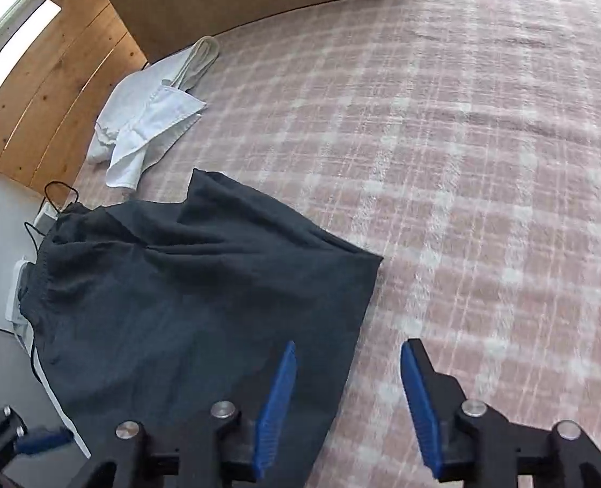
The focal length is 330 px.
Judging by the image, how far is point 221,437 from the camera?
0.220 ft

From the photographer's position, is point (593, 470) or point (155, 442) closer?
point (593, 470)

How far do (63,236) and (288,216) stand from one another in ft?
1.011

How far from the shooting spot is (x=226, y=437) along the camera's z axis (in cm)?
6.8

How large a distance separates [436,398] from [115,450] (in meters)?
0.084

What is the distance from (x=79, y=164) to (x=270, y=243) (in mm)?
579

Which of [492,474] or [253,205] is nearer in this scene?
[492,474]

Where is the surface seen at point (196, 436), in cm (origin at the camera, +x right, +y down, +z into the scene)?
(-2.6, 4.4, 6.5)

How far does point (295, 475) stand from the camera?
0.538 ft

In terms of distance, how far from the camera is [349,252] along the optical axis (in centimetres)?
20.4

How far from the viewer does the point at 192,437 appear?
6.5cm

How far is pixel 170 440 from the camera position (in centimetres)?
6.9

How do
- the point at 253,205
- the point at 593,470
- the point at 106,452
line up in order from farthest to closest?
1. the point at 253,205
2. the point at 106,452
3. the point at 593,470

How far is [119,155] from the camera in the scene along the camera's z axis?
1.162 feet

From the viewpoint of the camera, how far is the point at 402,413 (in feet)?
0.534

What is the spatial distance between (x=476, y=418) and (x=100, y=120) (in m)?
0.602

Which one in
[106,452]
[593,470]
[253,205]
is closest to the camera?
[593,470]

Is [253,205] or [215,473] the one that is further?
[253,205]

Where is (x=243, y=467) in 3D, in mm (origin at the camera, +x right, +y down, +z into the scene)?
(-14, 49, 61)

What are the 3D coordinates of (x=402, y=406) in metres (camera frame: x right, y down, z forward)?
(0.055, 0.092, 0.164)

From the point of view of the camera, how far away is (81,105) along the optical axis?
21.12 inches

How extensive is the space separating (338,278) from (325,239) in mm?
30
